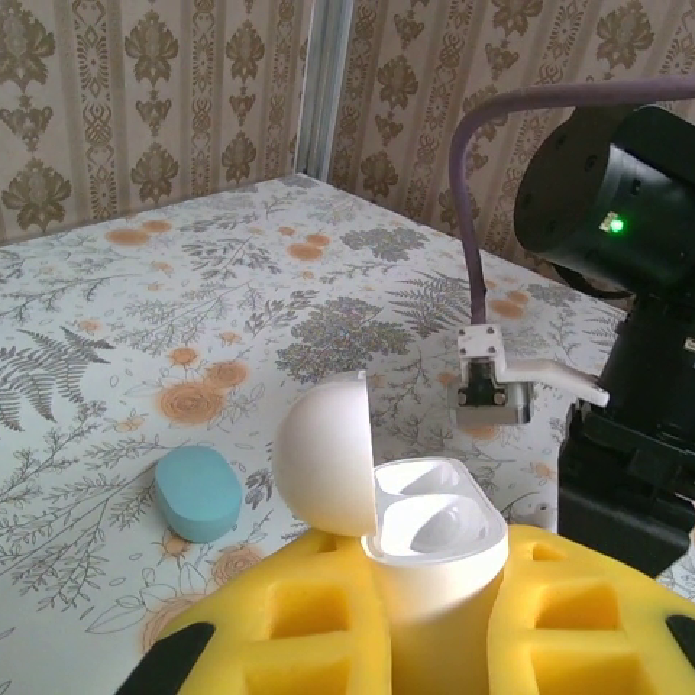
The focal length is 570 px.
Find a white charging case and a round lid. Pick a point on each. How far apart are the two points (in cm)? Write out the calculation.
White charging case: pixel (432, 543), depth ≈ 8.0 cm
Round lid: pixel (323, 452), depth ≈ 7.3 cm
Offset across the image ≈ 2.0 cm
Depth offset = 8.0 − 7.3 = 0.7 cm
Straight-line distance = √(offset across the image² + depth offset²) = √(2.0² + 0.7²) = 2.1 cm
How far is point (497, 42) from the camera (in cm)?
72.4
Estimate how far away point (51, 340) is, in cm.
42.3
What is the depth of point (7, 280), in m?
0.469
